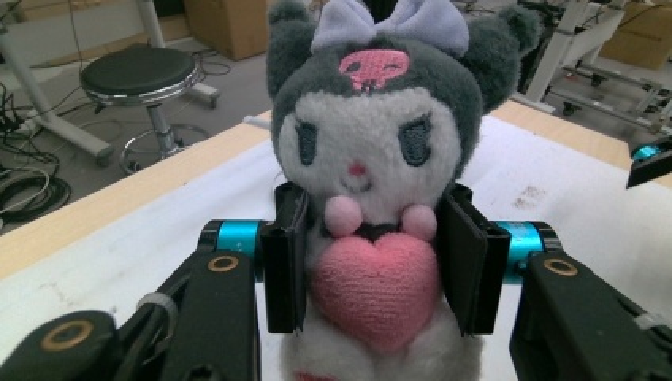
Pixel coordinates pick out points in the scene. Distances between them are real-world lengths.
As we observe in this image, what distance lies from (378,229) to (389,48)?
0.147 feet

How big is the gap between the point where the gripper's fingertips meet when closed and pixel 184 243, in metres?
0.26

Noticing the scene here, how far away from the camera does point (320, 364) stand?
0.08m

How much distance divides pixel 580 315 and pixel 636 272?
0.36 meters

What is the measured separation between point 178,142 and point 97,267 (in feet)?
3.67

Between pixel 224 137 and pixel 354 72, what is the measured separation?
1.375ft

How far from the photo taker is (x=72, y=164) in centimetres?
132.0

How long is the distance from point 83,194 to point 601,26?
8.396 feet

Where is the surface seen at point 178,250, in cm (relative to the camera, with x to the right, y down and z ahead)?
(-14.4, 5.4, 31.2)

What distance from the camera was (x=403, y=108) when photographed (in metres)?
0.08

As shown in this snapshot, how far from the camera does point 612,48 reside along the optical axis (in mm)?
2349

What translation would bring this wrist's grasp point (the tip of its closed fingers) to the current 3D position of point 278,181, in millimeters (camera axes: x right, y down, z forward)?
(-73, -17, 265)

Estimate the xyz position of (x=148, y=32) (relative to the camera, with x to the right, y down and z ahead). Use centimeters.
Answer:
(-87.8, -73.8, 159.5)

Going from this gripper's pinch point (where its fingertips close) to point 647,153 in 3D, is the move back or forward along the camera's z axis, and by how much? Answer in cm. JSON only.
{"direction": "forward", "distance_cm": 16.8}

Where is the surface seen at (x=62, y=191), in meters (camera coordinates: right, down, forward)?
(-0.966, 0.002, 1.204)

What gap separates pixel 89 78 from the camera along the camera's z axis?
3.019 ft

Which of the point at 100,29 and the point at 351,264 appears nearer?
the point at 351,264

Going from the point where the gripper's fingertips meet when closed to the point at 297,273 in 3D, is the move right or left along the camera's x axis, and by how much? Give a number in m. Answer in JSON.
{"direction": "left", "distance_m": 0.018}

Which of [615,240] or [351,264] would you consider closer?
[351,264]

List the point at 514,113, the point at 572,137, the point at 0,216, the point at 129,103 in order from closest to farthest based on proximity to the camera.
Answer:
1. the point at 572,137
2. the point at 514,113
3. the point at 129,103
4. the point at 0,216

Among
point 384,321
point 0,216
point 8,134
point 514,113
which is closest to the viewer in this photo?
point 384,321

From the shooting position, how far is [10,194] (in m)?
1.18

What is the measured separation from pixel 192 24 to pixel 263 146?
2199 mm

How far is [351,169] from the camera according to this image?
84mm

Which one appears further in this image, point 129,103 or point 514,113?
point 129,103

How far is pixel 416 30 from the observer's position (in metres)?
0.08

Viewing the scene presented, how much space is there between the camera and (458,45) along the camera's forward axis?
0.279 feet
